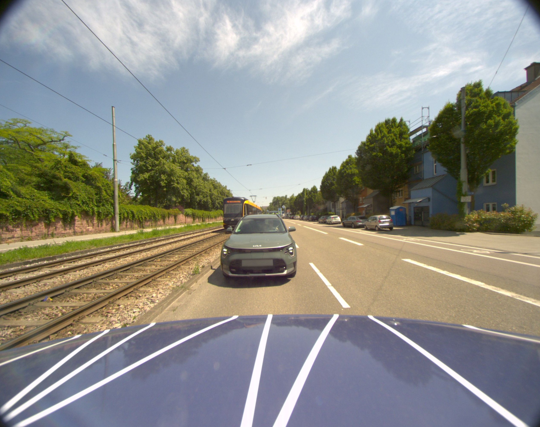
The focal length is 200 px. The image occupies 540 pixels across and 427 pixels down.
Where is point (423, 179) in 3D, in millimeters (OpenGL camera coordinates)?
(17166, 3760, -21750)

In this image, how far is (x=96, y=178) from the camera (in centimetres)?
1629

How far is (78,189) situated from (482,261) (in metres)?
23.5

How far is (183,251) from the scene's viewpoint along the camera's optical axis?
9.95 m

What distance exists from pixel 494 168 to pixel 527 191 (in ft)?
8.58

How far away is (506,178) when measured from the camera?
585 inches

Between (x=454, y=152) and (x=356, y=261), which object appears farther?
(x=454, y=152)

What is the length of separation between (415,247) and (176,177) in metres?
33.6

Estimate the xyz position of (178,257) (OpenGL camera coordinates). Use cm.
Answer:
(-402, -195, -856)

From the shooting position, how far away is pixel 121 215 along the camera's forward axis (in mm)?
19077

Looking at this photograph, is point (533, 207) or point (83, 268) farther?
point (533, 207)

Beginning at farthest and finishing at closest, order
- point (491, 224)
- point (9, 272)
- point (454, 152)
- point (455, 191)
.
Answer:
1. point (455, 191)
2. point (454, 152)
3. point (491, 224)
4. point (9, 272)

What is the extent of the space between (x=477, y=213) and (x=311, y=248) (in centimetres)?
1428

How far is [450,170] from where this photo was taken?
16049mm

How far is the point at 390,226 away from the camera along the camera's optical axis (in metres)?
18.2

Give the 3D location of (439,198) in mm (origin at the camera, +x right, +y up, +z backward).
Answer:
(16270, 1449, -18634)

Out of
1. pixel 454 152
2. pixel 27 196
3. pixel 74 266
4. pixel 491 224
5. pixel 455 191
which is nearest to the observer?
pixel 74 266

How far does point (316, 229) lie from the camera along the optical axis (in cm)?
2047

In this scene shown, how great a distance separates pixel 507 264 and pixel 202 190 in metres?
47.8

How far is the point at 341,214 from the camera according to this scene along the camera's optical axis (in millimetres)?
49676

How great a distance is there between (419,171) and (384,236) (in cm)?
1470

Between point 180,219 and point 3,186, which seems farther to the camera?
point 180,219

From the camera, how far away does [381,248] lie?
902 cm
